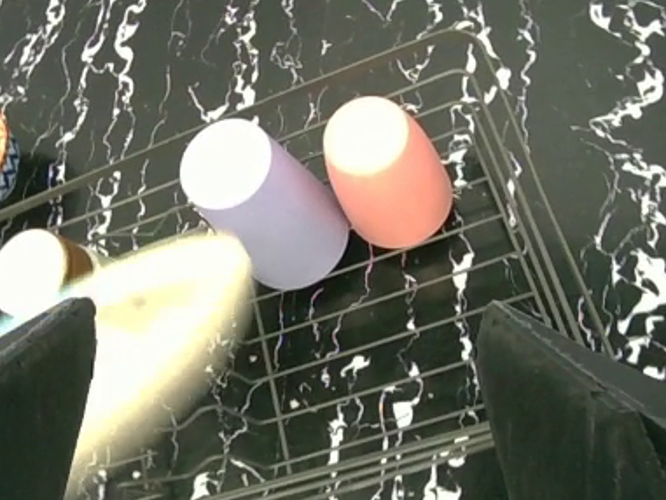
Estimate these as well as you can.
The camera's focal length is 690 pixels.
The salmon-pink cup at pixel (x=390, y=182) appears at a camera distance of 41.4 cm.
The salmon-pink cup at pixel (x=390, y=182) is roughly 6.8 cm across.
